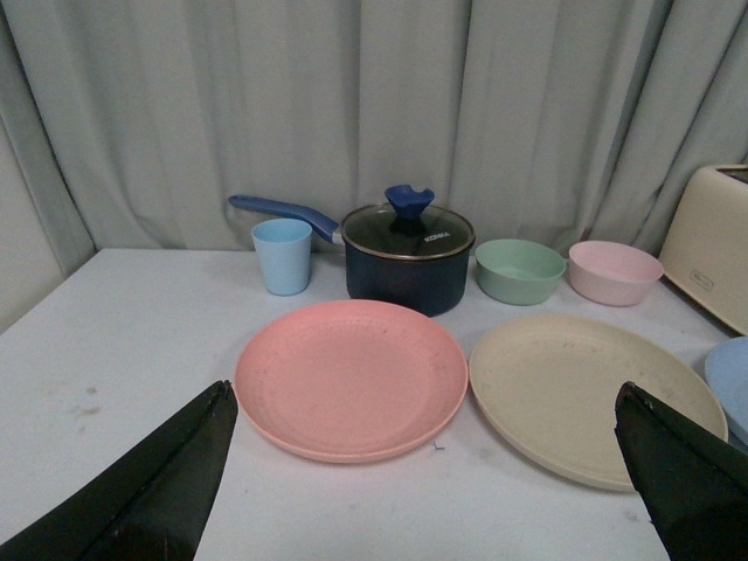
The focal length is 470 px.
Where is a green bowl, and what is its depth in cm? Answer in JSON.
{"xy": [518, 260], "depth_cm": 67.7}
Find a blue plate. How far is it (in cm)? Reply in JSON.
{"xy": [726, 368], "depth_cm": 49.4}
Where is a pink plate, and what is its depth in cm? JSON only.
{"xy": [346, 380], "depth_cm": 47.5}
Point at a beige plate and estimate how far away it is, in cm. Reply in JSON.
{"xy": [549, 374], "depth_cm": 48.3}
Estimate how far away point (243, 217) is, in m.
0.682
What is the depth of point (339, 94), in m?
0.576
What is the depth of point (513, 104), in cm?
57.2
